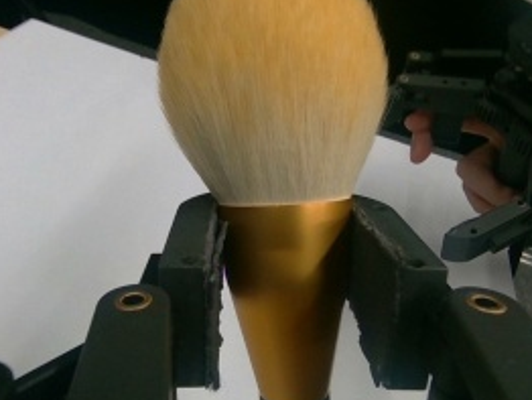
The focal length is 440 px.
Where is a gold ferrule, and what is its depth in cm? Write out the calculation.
Location: (289, 305)
Endpoints: (236, 310), (342, 303)
Size in the image = sqrt((342 - 236)^2 + (310 - 303)^2) = 106 px
Actual size: about 2.1 cm
Distance = focal length * actual size / size in the image = 440 * 2.1 / 106 = 8.7 cm
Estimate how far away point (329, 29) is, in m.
0.072
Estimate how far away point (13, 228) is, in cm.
27.9
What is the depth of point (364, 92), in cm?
7.8
